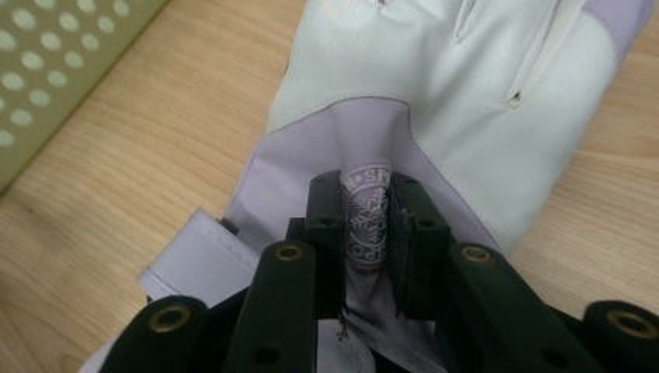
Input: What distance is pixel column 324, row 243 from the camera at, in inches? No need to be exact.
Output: around 3 inches
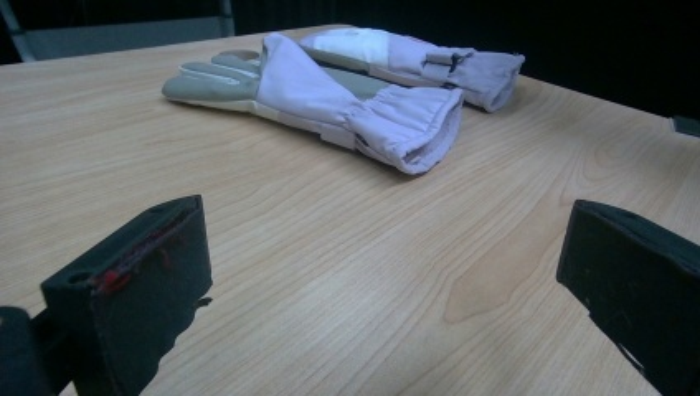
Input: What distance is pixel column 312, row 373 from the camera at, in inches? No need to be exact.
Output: around 5 inches
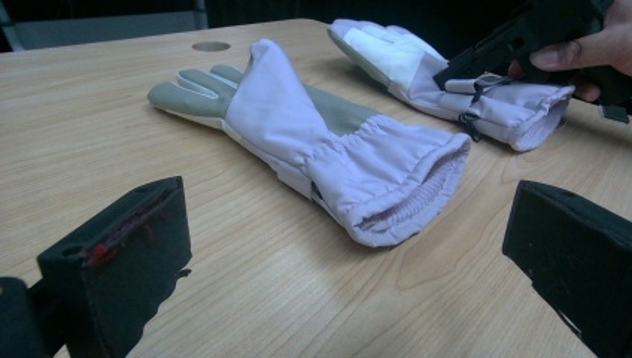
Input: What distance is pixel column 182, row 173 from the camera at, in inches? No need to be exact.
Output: around 8 inches
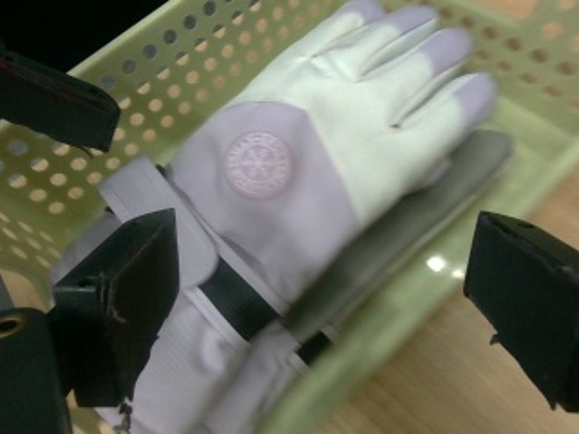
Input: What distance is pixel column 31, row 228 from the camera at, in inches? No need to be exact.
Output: around 9 inches
